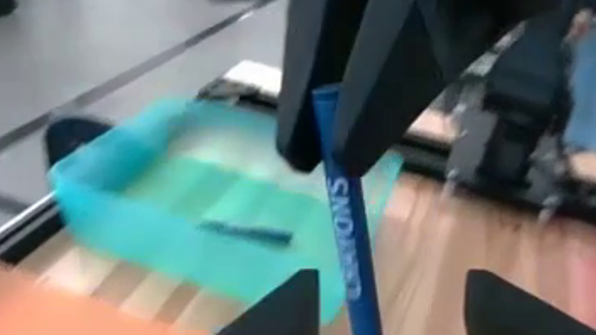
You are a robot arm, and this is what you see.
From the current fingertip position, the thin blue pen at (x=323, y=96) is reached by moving 1.7 cm to the left, 3.6 cm up and 2.7 cm forward.
